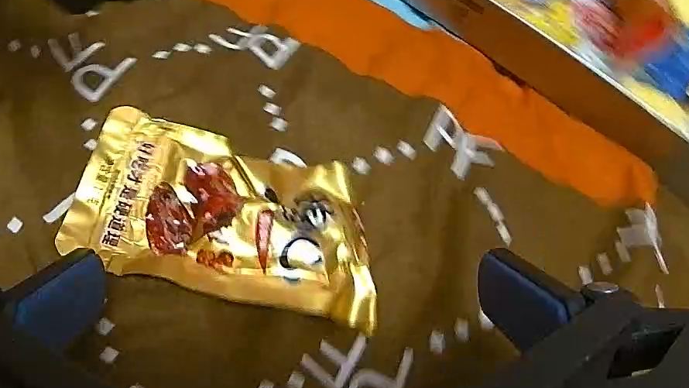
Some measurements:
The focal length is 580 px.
**Question:** Longest visible extent of the gold pouch located at (x=166, y=204)?
**Answer:** 9.9 cm

**Question:** please estimate depth for the gold pouch located at (x=166, y=204)
**Answer:** 18.4 cm

